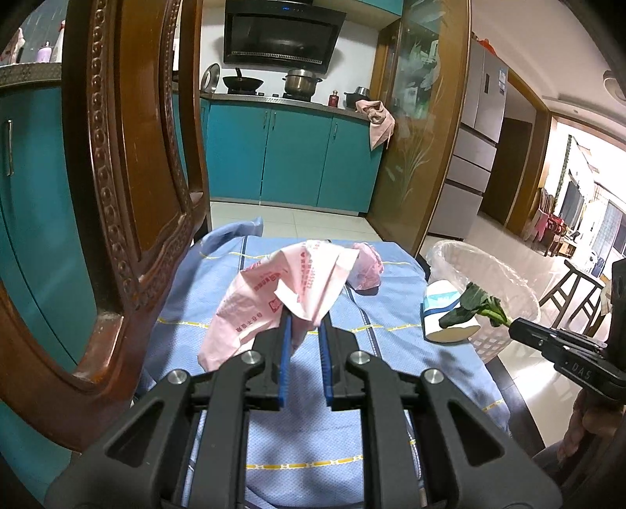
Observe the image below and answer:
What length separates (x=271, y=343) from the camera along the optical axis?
8.3 cm

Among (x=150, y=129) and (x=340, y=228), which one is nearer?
(x=150, y=129)

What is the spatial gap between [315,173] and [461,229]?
4.727 feet

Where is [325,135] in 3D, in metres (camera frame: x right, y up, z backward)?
(0.155, 0.807, -1.526)

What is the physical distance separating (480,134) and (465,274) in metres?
1.730

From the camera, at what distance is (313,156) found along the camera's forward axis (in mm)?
1601

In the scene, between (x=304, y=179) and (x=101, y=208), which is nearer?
(x=101, y=208)

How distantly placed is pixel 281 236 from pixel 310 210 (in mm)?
498

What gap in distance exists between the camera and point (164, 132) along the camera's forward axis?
21.2 centimetres

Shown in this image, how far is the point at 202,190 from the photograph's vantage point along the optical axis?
1.187 ft

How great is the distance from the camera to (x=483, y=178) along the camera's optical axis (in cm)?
160.9

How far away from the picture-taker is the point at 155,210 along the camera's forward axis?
20.4 cm

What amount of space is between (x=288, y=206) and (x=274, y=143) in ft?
1.614

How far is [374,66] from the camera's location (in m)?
1.662

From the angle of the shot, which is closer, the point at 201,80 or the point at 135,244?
the point at 135,244

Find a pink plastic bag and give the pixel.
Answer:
(273, 297)

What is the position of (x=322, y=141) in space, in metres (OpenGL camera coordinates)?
(0.131, 0.767, -1.548)

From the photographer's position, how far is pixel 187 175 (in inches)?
13.72
